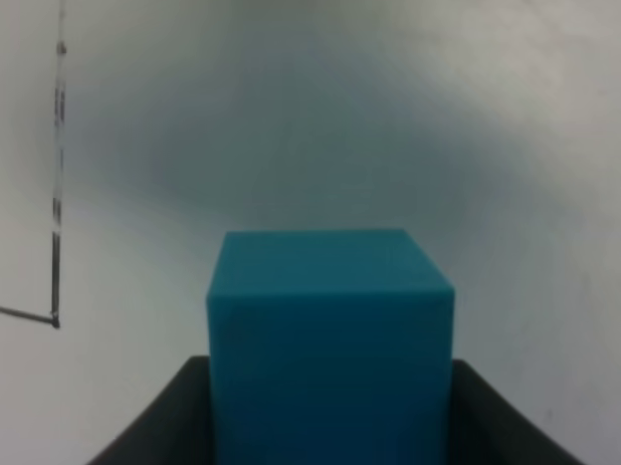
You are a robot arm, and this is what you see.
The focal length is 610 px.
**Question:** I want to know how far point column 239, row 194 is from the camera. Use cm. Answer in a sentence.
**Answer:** Point column 239, row 194 is at a depth of 19.8 centimetres.

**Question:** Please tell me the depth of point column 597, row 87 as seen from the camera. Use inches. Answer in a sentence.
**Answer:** From the lens, point column 597, row 87 is about 6.8 inches away.

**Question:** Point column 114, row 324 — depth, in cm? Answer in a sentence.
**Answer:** Point column 114, row 324 appears at a camera distance of 22.6 centimetres.

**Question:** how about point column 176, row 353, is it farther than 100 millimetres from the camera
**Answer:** yep

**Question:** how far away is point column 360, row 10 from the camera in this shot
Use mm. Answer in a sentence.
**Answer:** The camera is separated from point column 360, row 10 by 171 millimetres.

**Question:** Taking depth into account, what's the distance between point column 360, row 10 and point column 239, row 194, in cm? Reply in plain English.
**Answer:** Straight-line distance, point column 360, row 10 to point column 239, row 194: 6.7 centimetres.

